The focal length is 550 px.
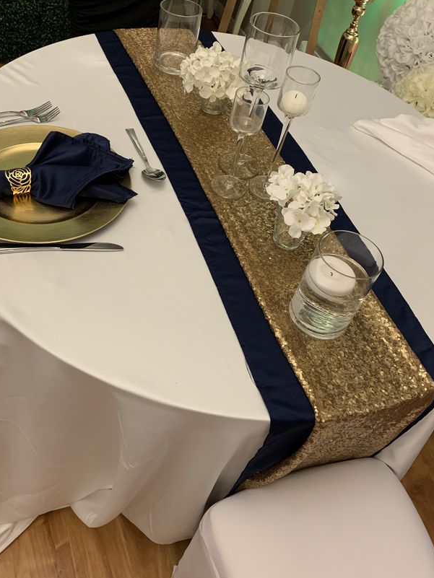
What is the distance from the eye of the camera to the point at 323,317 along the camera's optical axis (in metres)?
0.86

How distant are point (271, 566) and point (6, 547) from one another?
0.72 meters

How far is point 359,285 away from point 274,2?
212 cm

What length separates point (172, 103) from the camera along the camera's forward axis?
126 centimetres

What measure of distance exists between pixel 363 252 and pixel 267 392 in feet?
0.97

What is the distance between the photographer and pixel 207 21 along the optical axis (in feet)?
11.3

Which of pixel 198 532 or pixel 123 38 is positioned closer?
pixel 198 532

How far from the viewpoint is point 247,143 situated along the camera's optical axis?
122cm

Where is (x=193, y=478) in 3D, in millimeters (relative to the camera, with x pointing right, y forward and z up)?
(-39, 922, -311)

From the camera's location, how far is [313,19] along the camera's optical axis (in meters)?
2.29

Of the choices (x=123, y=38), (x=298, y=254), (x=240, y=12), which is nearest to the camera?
(x=298, y=254)

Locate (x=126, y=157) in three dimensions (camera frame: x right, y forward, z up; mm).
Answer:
(-179, 1077, 258)

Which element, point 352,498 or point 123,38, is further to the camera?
point 123,38

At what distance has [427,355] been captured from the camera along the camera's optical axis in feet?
2.97

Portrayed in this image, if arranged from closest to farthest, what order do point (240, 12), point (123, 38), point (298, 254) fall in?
point (298, 254), point (123, 38), point (240, 12)

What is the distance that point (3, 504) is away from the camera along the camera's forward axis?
1177 millimetres

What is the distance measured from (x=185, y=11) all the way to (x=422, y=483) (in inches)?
57.1

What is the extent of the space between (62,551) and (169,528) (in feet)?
1.27

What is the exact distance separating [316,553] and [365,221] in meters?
0.61

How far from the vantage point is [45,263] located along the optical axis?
0.87 meters

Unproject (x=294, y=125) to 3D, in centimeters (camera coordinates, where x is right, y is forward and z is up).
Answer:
(18, 132, 39)

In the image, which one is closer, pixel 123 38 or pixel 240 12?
pixel 123 38

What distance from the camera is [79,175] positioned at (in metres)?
0.94
